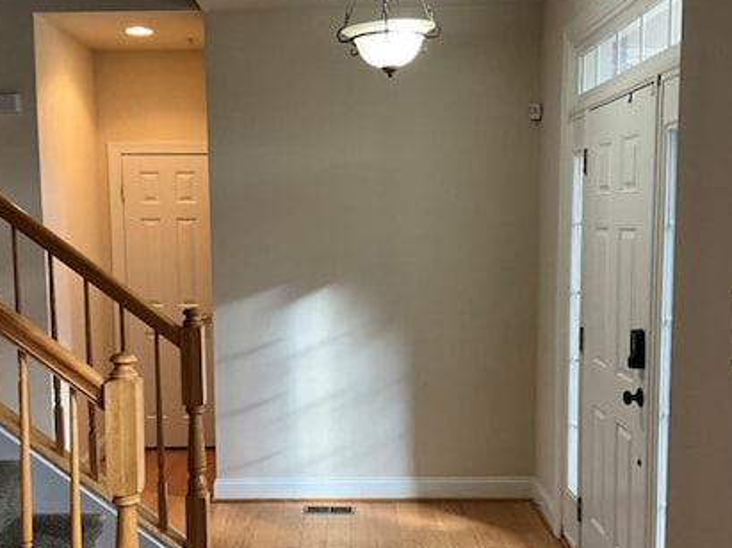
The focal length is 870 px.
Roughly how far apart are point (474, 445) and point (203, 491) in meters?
2.06

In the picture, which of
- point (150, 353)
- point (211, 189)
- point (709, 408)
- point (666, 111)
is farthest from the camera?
point (150, 353)

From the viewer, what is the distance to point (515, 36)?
4663mm

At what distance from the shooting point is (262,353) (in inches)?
187

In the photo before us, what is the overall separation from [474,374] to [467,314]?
1.11 feet

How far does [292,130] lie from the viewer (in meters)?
4.67

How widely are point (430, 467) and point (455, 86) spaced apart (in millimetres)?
2068

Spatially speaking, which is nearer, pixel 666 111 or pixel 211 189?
pixel 666 111

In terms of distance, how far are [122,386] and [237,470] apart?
2909mm

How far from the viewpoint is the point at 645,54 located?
10.5ft

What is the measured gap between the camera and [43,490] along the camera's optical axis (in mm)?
3025

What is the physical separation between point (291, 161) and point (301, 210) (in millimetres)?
268

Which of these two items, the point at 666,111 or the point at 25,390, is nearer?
the point at 25,390

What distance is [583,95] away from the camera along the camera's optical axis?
398cm

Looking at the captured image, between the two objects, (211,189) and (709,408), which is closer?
(709,408)

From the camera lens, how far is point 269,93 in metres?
4.65

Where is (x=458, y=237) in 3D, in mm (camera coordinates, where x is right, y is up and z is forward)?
(495, 193, 4734)

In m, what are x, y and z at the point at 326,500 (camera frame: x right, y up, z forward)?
(-0.22, -1.26, 4.77)

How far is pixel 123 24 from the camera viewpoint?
4.84 meters

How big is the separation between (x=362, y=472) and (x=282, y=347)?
835 mm

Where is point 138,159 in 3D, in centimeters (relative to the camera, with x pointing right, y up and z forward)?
(-149, 75, 572)

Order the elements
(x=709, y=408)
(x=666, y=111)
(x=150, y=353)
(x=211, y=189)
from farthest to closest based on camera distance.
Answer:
(x=150, y=353)
(x=211, y=189)
(x=666, y=111)
(x=709, y=408)

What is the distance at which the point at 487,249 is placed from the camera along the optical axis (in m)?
4.74
